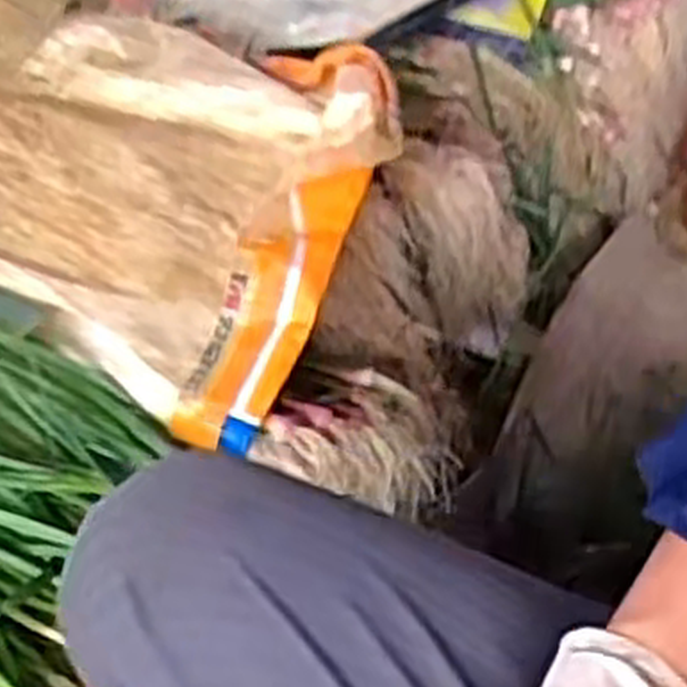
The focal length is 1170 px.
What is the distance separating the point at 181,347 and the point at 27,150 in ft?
0.789

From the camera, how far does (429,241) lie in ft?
3.332

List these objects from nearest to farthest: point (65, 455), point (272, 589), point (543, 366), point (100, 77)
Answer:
point (272, 589) < point (65, 455) < point (100, 77) < point (543, 366)

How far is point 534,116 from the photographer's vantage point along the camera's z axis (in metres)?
1.255

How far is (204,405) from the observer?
2.611ft

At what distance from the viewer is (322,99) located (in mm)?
945

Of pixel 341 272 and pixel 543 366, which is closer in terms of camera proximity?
pixel 341 272

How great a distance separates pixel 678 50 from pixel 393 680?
1102mm

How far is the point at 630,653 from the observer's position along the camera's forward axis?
37.4 cm

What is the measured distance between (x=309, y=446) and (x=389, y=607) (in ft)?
1.149

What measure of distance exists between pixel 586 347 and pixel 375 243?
38.9 centimetres

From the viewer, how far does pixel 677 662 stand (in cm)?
37.8

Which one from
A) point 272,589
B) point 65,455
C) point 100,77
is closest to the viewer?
point 272,589

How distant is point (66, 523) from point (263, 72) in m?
0.435

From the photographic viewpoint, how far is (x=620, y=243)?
4.245 feet

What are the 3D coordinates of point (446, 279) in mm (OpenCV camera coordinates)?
(93, -58, 1035)

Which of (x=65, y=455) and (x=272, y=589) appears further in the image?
(x=65, y=455)

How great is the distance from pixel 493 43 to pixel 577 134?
0.137 m

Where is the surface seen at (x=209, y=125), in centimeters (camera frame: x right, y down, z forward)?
(-10.9, -17.9, 96.3)

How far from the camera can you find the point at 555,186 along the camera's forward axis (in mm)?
1267

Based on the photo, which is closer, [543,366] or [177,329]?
[177,329]

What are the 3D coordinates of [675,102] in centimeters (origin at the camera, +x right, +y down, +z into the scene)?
(41.9, -30.5, 143.3)

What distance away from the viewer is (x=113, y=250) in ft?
2.856
